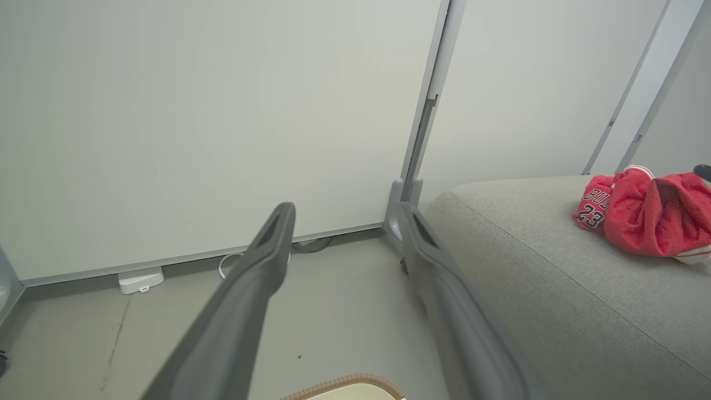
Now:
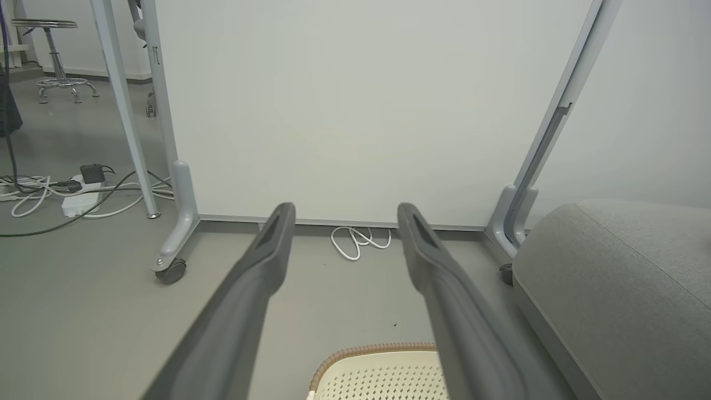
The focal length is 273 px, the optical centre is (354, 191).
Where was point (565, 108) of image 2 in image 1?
[433, 100]
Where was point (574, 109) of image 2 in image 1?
[440, 101]
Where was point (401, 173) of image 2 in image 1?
[285, 183]
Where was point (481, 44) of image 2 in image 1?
[343, 39]
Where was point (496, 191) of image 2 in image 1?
[387, 187]
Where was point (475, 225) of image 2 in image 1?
[373, 222]
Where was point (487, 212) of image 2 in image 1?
[382, 208]
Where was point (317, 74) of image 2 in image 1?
[149, 80]
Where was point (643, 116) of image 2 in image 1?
[498, 101]
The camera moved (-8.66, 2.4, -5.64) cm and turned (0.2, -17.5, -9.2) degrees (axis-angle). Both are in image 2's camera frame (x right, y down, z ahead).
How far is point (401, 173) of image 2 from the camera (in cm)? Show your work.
Same point in image 1: (285, 183)
Lens distortion: small
Without the rotation = (285, 183) rotated by (-0.2, 17.5, 9.2) degrees = (371, 180)
Shift in x = 371 - 401 = -30 px
Pixels from centre = 371 - 354 = 17 px
Depth = (focal length * move right - pixels from centre * move ahead) / shift = (273 * (-8.66) - 17 * (-5.64)) / (-30) = (-2364.18 - (-95.88)) / (-30) = -2268.3 / (-30) = 75.6 cm
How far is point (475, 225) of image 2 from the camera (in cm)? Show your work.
Same point in image 1: (373, 222)
Lens distortion: small
Without the rotation = (373, 222) rotated by (-0.2, 17.5, 9.2) degrees = (455, 235)
Shift in x = 455 - 475 = -20 px
Pixels from centre = 455 - 354 = 101 px
Depth = (focal length * move right - pixels from centre * move ahead) / shift = (273 * (-8.66) - 101 * (-5.64)) / (-20) = (-2364.18 - (-569.64)) / (-20) = -1794.54 / (-20) = 89.7 cm
